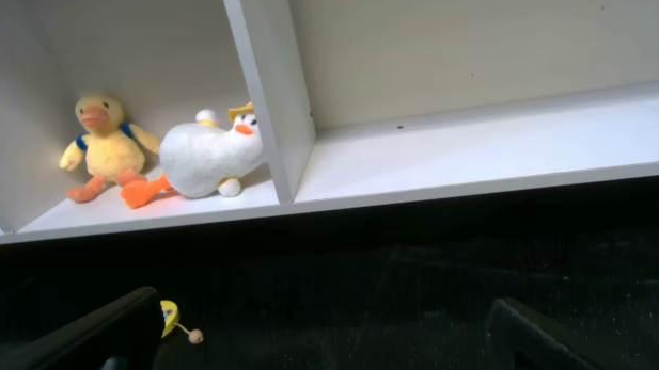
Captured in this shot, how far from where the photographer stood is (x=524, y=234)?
355 mm

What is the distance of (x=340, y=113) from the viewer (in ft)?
1.595

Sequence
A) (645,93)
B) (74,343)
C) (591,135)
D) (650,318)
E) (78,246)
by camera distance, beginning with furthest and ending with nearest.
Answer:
(78,246)
(645,93)
(591,135)
(650,318)
(74,343)

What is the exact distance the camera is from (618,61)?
1.430 feet

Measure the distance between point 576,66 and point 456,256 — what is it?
1.000 feet

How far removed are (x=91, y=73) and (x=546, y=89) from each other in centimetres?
59.9

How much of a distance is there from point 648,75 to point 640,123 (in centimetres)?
16.0

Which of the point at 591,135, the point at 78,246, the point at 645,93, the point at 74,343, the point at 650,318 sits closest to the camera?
the point at 74,343

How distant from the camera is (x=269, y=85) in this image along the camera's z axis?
29.6 cm

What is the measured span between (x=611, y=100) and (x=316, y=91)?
1.161 ft

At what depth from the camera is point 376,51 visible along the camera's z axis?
448mm

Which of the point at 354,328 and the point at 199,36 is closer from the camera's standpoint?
the point at 354,328

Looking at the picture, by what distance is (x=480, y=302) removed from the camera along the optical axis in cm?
29.2

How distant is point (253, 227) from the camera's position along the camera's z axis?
1.520 ft

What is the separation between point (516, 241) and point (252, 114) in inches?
11.52

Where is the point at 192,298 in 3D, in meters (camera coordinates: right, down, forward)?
(-0.144, 0.119, 0.364)

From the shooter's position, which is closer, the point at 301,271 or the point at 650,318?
the point at 650,318

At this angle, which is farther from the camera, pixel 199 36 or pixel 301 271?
pixel 199 36

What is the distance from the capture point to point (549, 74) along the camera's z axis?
44.7 cm

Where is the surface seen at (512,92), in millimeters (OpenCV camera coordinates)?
(241, -123, 462)

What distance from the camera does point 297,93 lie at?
40.3 centimetres

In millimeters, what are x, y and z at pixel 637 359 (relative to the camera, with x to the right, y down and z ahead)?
(204, 116, 229)

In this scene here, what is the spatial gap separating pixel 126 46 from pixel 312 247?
1.141ft
